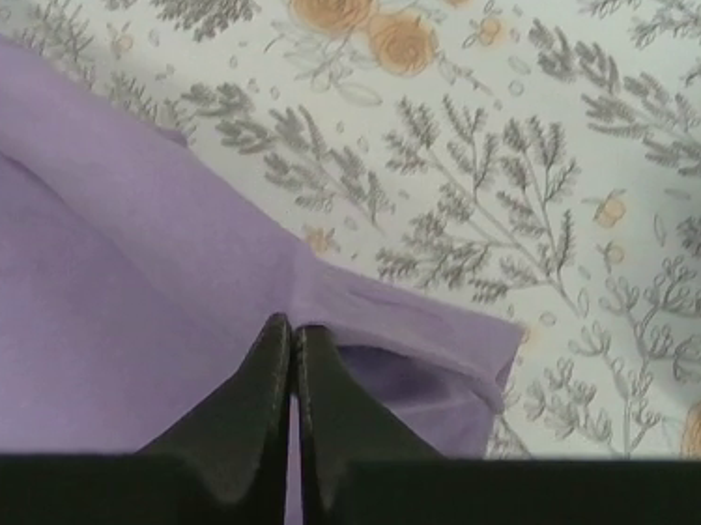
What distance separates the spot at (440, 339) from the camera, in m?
0.239 metres
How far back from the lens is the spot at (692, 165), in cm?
33.5 centimetres
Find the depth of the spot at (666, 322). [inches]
12.8 inches
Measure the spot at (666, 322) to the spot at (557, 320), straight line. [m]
0.046 metres
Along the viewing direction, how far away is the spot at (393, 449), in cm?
8.3 centimetres
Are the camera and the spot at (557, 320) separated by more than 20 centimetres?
Yes
